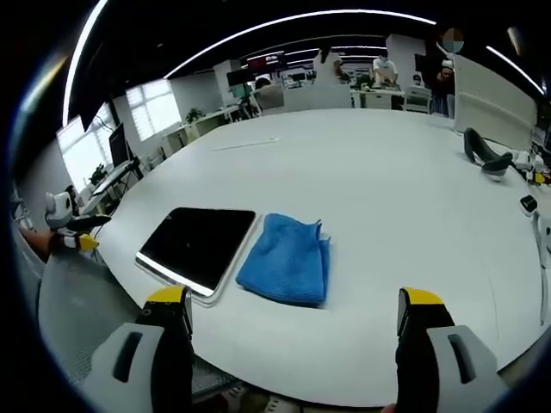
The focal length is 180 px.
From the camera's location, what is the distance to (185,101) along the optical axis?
163.96 inches

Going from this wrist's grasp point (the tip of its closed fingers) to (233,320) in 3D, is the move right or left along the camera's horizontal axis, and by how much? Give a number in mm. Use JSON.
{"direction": "left", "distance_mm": 67}

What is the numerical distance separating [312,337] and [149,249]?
1.023ft

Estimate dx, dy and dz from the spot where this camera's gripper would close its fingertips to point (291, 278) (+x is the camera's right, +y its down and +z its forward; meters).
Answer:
(-0.006, 0.014, 0.044)

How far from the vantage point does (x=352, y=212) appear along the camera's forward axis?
254mm

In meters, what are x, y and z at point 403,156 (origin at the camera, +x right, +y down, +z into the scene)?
(0.293, -0.132, 0.369)

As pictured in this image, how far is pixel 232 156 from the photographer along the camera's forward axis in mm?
566

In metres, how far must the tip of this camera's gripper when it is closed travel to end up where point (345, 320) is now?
0.070

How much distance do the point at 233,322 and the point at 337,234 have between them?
0.543ft

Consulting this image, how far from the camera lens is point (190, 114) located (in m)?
3.656

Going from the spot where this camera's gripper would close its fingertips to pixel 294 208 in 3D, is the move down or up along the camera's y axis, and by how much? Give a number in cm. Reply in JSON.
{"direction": "up", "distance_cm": 5.6}

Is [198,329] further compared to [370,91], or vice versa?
[370,91]

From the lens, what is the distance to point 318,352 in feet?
0.403

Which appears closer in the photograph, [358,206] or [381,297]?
[381,297]

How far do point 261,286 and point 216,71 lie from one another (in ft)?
21.394

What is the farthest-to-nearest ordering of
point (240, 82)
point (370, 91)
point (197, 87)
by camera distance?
point (197, 87)
point (240, 82)
point (370, 91)

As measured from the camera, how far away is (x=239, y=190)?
36.3cm

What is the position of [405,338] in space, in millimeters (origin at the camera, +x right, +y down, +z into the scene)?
(56, 61, 55)

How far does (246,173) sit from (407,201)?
351 mm

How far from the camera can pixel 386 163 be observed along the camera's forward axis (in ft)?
1.158

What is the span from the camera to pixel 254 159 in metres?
0.489

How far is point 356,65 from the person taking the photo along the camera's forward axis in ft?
10.143

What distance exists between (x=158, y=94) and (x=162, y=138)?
1423 millimetres

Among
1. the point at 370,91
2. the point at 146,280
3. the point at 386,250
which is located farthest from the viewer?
the point at 370,91

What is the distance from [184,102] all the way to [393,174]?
5950mm

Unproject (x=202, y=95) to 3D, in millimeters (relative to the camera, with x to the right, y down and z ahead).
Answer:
(-2716, -3721, 4574)

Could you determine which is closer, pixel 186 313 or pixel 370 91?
pixel 186 313
